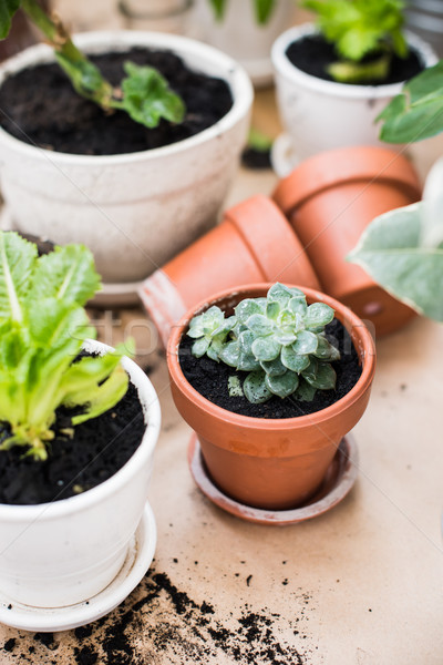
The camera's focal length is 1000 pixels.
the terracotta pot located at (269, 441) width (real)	0.116 m
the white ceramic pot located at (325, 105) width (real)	0.122 m
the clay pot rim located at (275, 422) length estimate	0.107 m
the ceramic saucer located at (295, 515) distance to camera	0.556 m
